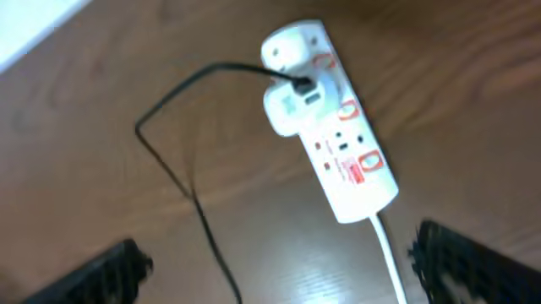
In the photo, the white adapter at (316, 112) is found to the right of the gripper.
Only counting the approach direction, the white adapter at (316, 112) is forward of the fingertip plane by 0.163 meters.
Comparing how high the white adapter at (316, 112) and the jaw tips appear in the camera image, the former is higher.
